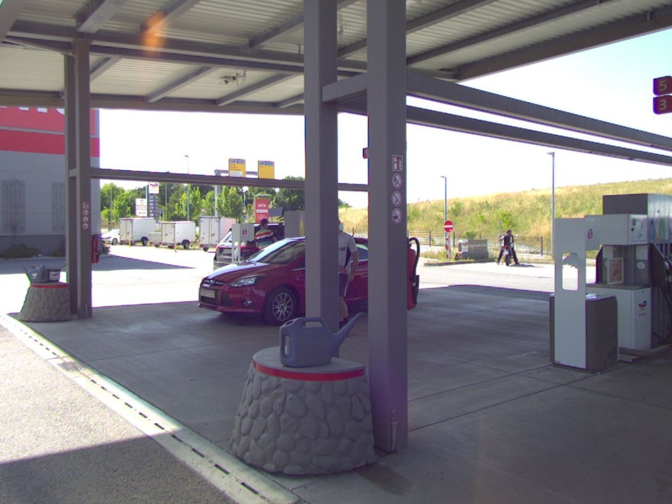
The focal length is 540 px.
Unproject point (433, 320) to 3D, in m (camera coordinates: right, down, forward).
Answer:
(1.68, 1.15, 9.88)

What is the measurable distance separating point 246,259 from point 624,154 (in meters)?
6.25

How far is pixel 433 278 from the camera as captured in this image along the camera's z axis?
18864 mm

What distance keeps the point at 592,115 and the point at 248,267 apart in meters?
5.48

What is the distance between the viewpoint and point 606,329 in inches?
252

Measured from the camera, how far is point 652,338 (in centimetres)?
714

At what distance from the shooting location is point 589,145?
286 inches

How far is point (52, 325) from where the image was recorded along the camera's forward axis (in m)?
8.21

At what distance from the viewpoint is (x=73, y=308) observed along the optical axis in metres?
9.45

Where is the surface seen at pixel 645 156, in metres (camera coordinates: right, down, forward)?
(4.56, -1.37, 8.67)

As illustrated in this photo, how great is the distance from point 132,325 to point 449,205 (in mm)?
59918

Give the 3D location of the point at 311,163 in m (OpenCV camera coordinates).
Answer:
(-0.20, -0.68, 4.33)

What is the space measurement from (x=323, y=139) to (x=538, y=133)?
325 centimetres

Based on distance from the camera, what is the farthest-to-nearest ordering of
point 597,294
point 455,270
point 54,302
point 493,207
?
point 493,207, point 455,270, point 54,302, point 597,294

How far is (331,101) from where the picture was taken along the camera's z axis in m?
4.29

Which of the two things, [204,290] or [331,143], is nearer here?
[331,143]

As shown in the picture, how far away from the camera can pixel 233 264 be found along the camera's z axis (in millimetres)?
9371

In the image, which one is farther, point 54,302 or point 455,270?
point 455,270

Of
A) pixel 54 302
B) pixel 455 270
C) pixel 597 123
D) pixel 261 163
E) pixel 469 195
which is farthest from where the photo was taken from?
pixel 469 195

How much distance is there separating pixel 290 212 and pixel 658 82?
7.34 meters

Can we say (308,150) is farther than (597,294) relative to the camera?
No

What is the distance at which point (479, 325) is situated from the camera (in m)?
9.47

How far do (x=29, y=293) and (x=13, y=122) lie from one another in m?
20.8
